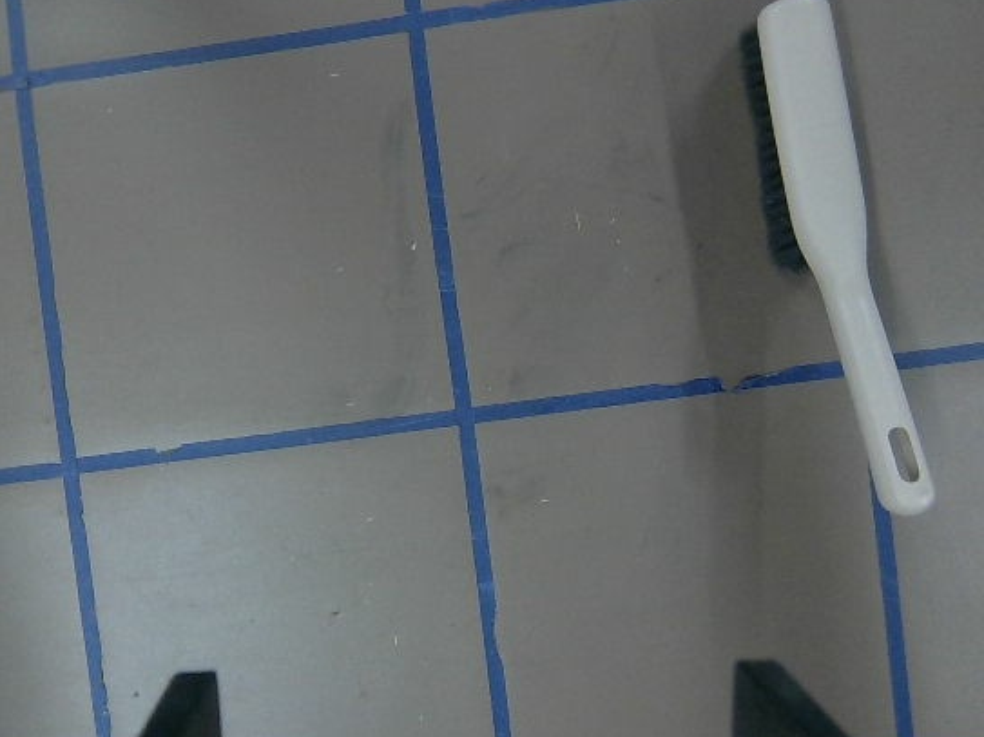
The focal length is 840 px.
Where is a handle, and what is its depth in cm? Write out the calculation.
Pixel: (897, 457)
Edges: (847, 277), (912, 515)
Size in pixels = √((912 − 847)² + (515 − 277)²) = 247 px
Physical size ≈ 12.4 cm
Distance from the camera = focal length × physical size / size in pixels = 840 × 12.4 / 247 = 42.2 cm
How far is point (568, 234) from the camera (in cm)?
50.1
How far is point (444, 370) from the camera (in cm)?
50.6
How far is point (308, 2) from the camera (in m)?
0.50
